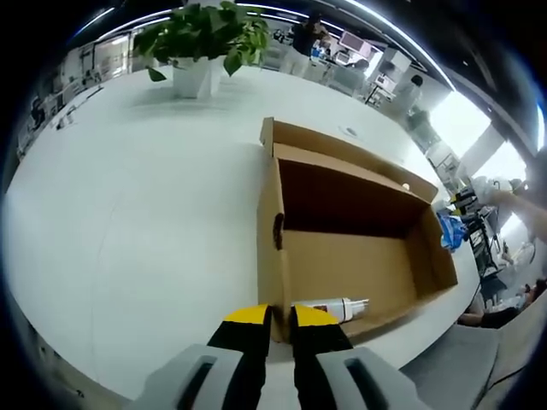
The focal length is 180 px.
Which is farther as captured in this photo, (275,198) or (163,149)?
(163,149)

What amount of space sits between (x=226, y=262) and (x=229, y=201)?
0.275ft

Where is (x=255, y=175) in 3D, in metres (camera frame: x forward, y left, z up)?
(0.266, 0.040, 0.071)

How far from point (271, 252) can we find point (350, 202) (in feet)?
0.44

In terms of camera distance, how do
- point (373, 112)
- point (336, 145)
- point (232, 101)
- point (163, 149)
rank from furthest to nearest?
1. point (373, 112)
2. point (232, 101)
3. point (336, 145)
4. point (163, 149)

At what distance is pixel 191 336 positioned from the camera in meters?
0.14

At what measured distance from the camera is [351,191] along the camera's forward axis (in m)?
0.20

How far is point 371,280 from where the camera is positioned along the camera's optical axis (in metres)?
0.23

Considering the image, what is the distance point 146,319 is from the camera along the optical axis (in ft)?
0.42

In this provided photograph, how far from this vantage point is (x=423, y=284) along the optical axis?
234mm

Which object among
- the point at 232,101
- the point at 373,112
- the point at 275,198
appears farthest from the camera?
the point at 373,112

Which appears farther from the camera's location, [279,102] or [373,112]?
[373,112]

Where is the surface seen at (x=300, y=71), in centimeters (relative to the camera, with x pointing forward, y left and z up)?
(201.4, -27.7, 229.1)

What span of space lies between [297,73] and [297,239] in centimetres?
293.5

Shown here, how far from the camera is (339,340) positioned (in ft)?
0.22

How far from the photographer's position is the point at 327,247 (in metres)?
0.23

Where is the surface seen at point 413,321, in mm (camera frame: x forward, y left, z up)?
(213, -225, -171)

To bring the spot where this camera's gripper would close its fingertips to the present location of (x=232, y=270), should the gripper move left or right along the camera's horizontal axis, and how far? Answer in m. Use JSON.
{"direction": "left", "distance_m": 0.052}

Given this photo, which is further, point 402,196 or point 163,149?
point 163,149

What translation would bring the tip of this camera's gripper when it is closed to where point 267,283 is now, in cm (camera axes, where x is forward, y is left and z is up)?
(1.8, 1.0, 0.0)

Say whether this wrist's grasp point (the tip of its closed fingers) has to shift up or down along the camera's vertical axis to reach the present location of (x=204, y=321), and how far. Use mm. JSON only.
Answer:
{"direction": "down", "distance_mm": 50}

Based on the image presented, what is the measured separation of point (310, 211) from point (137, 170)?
27.4 centimetres

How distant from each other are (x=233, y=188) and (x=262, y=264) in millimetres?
126

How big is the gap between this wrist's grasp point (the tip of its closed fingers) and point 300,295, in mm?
77

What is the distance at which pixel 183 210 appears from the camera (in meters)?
0.20

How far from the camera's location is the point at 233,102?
382 millimetres

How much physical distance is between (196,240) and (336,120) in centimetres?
54.4
